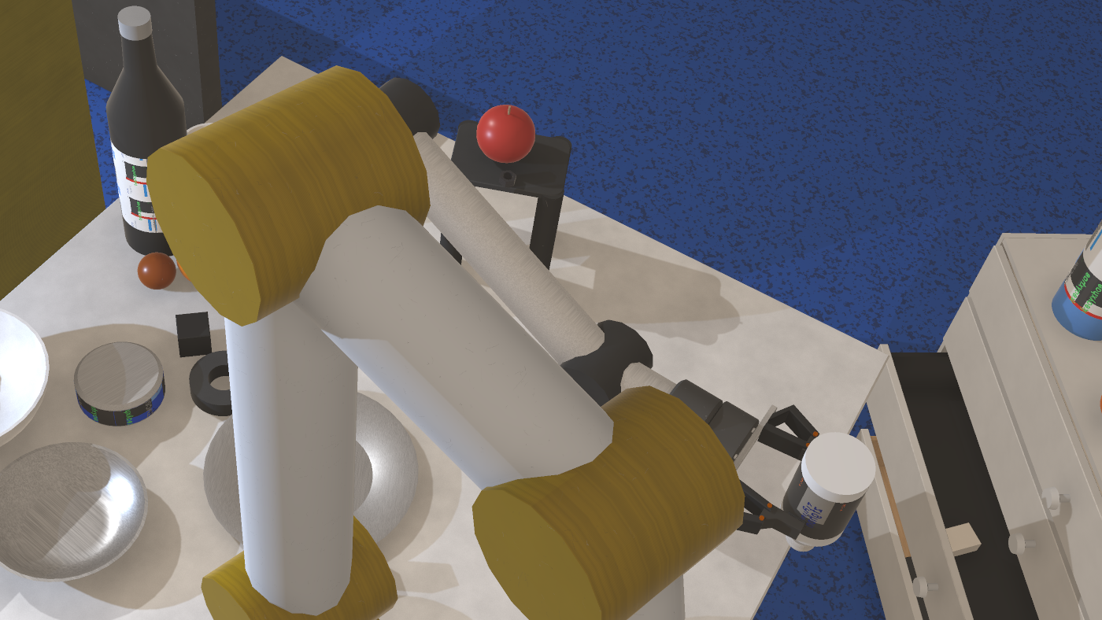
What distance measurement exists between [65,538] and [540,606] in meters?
0.657

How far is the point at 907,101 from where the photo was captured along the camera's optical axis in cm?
288.6

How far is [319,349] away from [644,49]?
83.49 inches

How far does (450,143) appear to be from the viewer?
5.616 feet

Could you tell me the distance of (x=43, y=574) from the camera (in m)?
1.270

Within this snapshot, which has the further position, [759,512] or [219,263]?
[759,512]

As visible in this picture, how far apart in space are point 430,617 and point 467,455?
21.68 inches

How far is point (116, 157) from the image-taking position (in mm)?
1444

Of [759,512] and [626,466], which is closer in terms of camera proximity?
[626,466]

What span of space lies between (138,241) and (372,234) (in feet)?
2.695

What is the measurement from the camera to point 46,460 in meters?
1.338

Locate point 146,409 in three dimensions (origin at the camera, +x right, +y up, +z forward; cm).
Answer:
(-39.8, -9.8, 139.4)

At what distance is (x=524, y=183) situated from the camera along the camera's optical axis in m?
1.479

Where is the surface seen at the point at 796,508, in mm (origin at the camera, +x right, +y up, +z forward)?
(219, -177, 1262)

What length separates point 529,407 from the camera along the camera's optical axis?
2.595ft

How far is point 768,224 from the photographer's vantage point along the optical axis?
2.610 meters

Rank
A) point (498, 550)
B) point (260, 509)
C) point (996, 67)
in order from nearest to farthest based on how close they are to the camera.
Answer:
point (498, 550)
point (260, 509)
point (996, 67)

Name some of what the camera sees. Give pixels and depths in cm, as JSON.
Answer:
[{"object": "bottle", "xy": [828, 488], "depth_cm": 121.0}]
